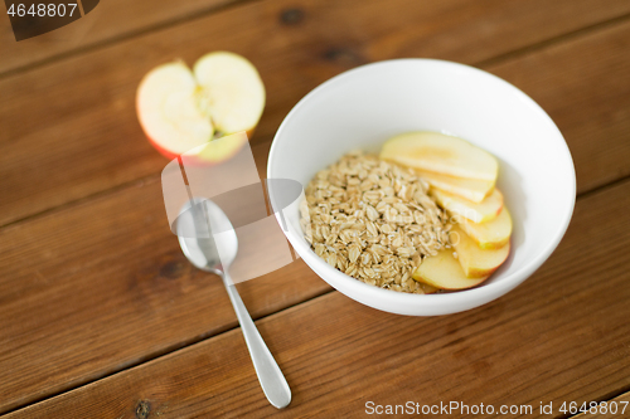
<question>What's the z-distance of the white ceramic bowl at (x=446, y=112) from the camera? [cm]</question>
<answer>42.7cm</answer>
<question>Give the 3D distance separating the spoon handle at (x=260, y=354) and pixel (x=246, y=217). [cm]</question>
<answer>9.0cm</answer>
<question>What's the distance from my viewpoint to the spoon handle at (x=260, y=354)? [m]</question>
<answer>0.378m</answer>
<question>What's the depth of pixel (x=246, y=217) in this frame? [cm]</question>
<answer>42.9cm</answer>
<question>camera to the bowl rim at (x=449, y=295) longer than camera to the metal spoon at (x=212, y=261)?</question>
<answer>No</answer>
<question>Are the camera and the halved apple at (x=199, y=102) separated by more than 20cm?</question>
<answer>Yes</answer>
